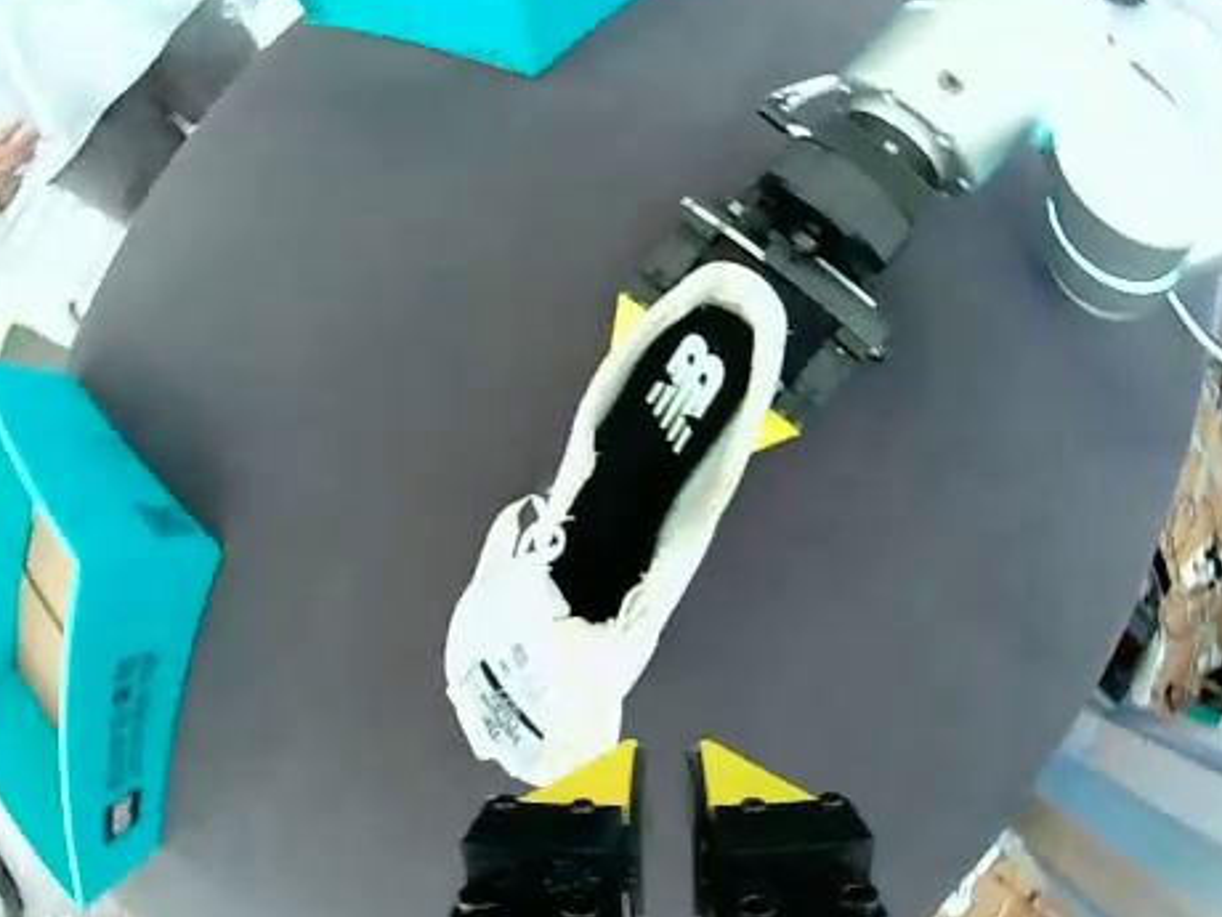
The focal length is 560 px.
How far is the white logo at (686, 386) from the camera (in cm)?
30.5
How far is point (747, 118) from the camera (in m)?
0.32
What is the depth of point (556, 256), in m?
0.32
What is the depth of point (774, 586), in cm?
34.1
